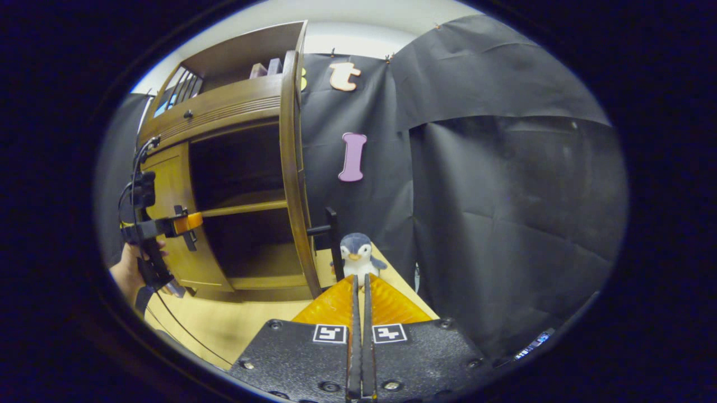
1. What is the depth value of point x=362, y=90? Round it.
I'd say 35in.
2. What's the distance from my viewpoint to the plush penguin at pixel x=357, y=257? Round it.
About 20in from the camera.
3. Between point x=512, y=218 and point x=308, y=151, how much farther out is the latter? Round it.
Something like 20in.
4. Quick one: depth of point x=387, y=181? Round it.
I'd say 41in.
